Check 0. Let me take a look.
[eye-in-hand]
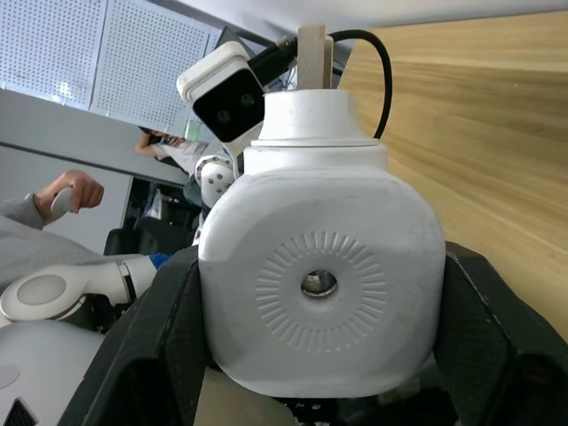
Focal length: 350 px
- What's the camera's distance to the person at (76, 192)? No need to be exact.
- Looking through the camera, the person at (76, 192) is about 77 cm away.
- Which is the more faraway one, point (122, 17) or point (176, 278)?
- Seen from the camera, of point (122, 17) and point (176, 278) the further one is point (122, 17).
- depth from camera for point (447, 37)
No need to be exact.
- Along the camera's viewing axis, point (447, 37) is 45 cm out.
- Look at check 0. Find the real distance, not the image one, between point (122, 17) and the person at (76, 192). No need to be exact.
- A straight line from point (122, 17) to the person at (76, 192) would be 69 cm long.
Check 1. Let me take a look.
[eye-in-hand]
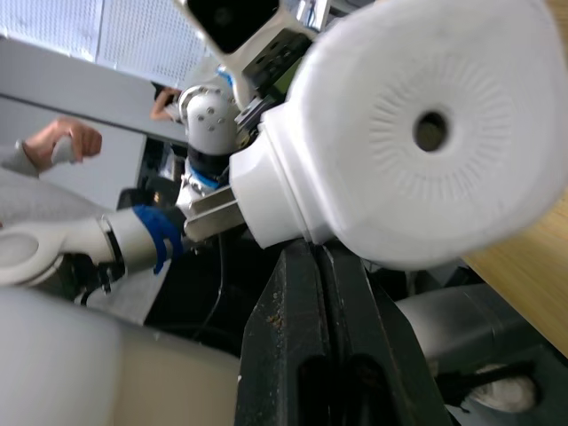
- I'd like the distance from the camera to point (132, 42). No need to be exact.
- Along the camera's viewing axis, point (132, 42) is 107 cm out.
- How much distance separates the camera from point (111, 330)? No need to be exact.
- Looking through the camera, point (111, 330) is about 24 cm away.
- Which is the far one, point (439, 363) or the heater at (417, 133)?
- In this photo, of point (439, 363) and the heater at (417, 133), the more distant one is point (439, 363).
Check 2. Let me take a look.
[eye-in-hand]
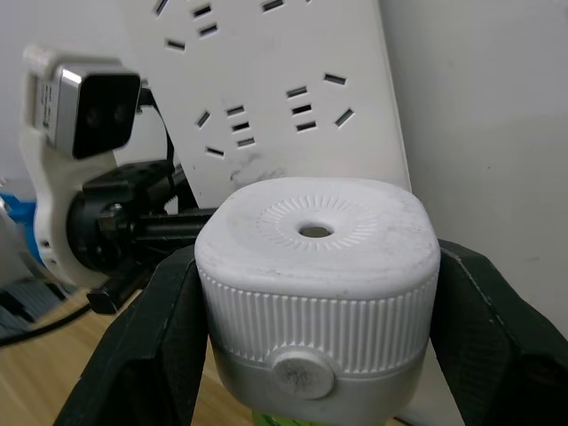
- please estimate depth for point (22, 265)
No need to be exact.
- The photo places point (22, 265) at a depth of 17 cm.
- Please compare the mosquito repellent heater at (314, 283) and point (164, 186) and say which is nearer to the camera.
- Checking the mosquito repellent heater at (314, 283) against point (164, 186), the one with less depth is the mosquito repellent heater at (314, 283).
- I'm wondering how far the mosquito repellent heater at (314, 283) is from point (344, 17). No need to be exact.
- The straight-line distance between point (344, 17) and the mosquito repellent heater at (314, 283) is 8 cm.
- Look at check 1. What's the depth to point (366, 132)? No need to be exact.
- Looking through the camera, point (366, 132) is about 7 cm away.
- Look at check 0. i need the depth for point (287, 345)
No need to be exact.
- Point (287, 345) sits 8 cm from the camera.
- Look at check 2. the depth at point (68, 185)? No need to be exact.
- Point (68, 185) is at a depth of 15 cm.
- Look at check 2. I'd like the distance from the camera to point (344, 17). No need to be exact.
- Point (344, 17) is at a depth of 10 cm.
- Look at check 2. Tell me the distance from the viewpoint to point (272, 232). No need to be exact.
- Looking through the camera, point (272, 232) is about 8 cm away.
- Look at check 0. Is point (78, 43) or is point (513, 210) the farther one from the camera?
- Of point (78, 43) and point (513, 210), the one with the larger depth is point (78, 43).
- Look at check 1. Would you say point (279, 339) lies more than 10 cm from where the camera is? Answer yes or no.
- no
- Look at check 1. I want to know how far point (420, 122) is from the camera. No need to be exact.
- Measured from the camera, point (420, 122) is 7 cm away.
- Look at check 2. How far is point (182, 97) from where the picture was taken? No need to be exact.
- The photo places point (182, 97) at a depth of 13 cm.
